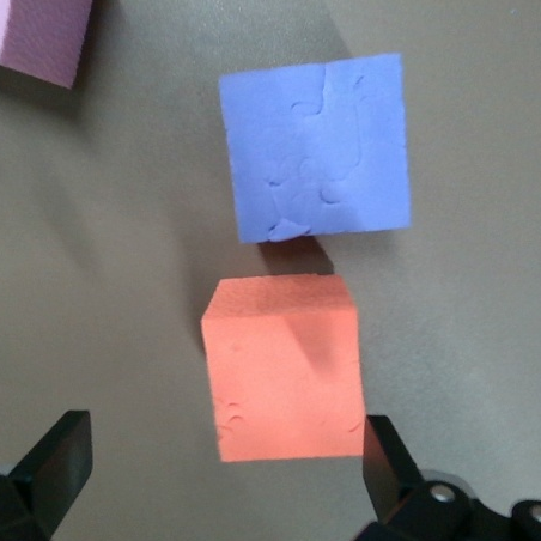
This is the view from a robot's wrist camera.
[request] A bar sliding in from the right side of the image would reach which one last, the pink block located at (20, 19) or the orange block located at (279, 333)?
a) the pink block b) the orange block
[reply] a) the pink block
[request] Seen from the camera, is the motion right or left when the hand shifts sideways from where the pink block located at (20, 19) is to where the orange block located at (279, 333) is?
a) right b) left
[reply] a) right
